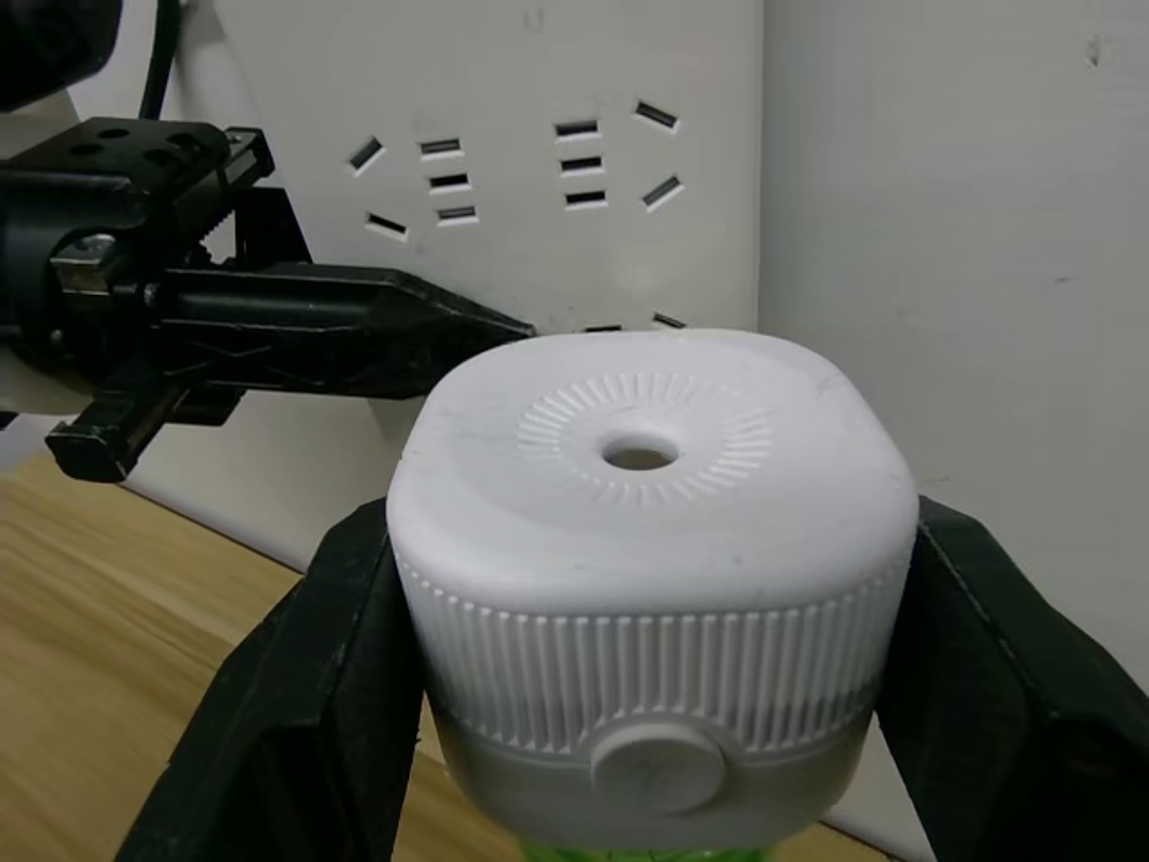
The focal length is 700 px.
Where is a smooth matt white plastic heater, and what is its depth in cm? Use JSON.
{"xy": [652, 528], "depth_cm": 6.7}
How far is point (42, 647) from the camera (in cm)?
38.8
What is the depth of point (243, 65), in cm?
11.5
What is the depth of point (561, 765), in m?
0.070
